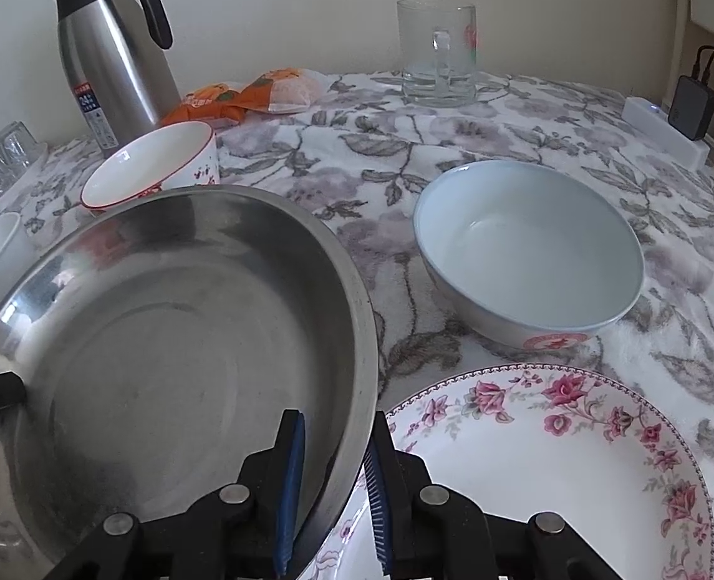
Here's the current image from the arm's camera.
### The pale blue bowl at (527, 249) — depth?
20.0 cm.

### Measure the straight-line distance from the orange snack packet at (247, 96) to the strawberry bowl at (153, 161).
13.6 cm.

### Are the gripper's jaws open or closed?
The jaws are slightly open, with the rim of the metal basin between them.

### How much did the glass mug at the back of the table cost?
The photo can't show what the glass mug cost, so I can't tell.

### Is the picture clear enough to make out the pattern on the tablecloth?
Yes, the picture is clear enough to see the leaves and flowers on the tablecloth.

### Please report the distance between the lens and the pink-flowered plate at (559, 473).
13.7 cm.

